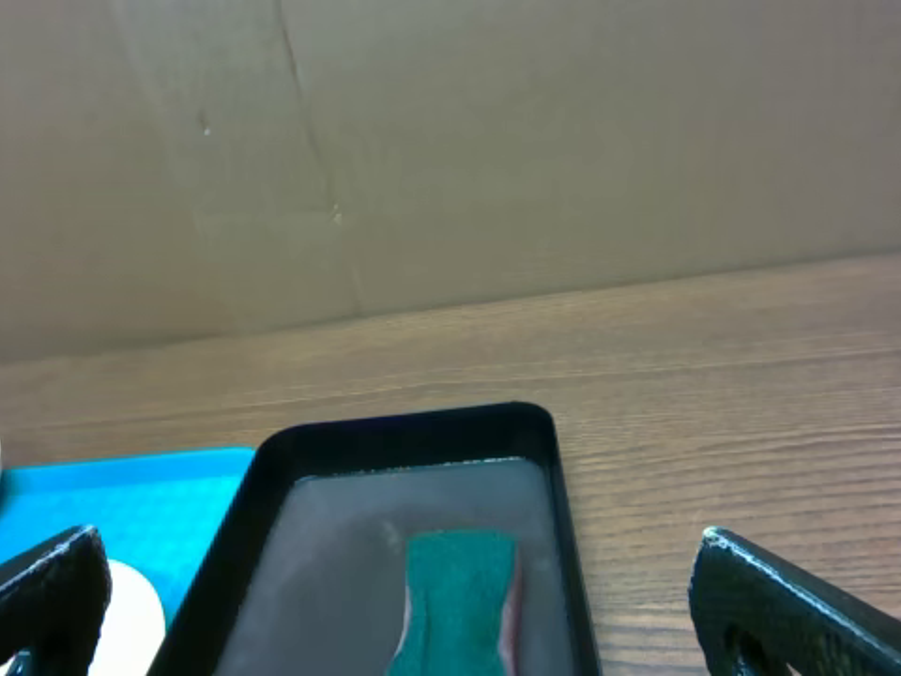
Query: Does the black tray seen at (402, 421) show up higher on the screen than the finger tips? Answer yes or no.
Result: Yes.
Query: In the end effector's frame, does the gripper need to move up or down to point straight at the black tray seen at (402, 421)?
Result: Down.
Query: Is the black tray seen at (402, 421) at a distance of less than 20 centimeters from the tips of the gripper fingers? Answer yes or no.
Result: No.
